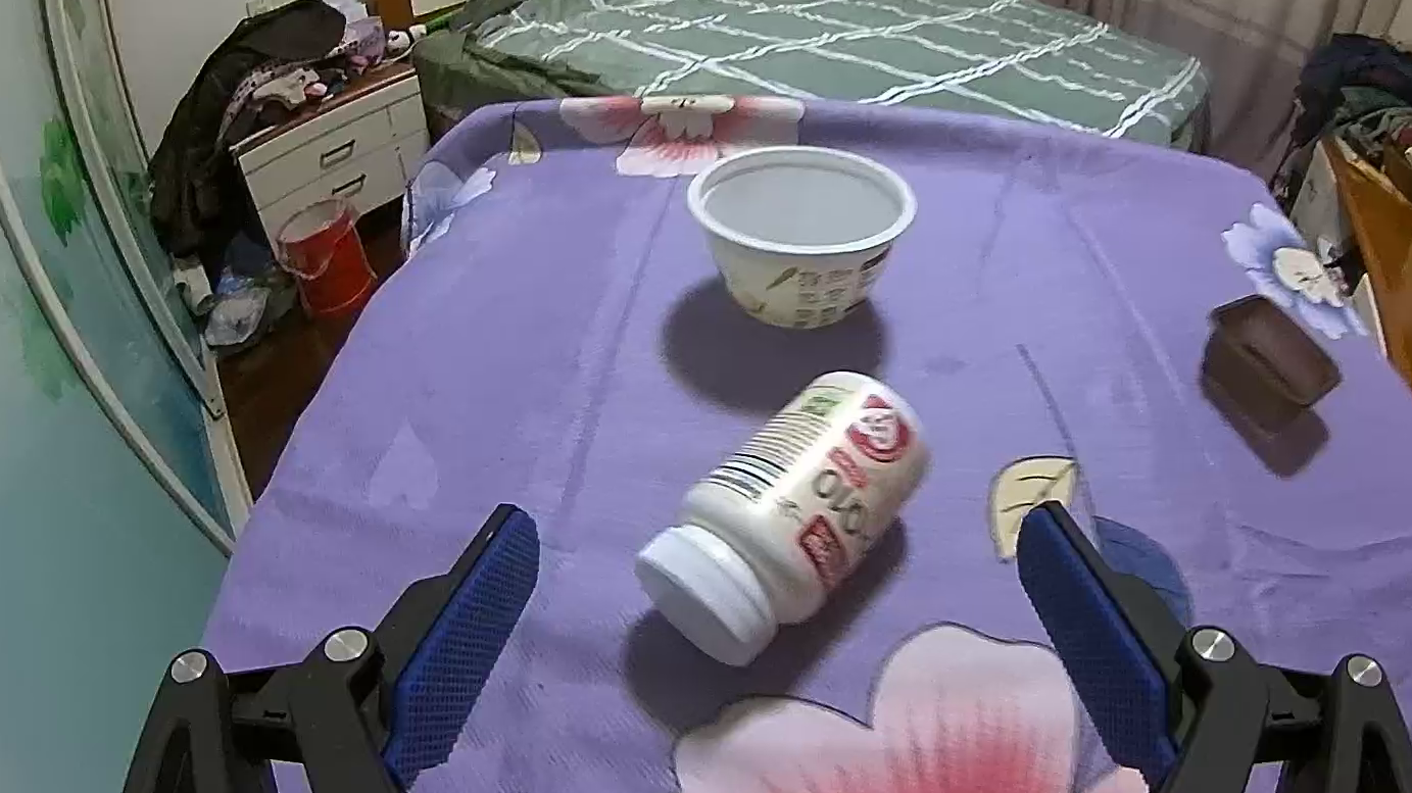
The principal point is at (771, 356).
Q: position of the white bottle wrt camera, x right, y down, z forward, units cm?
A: (0.5, 4.1, 15.0)
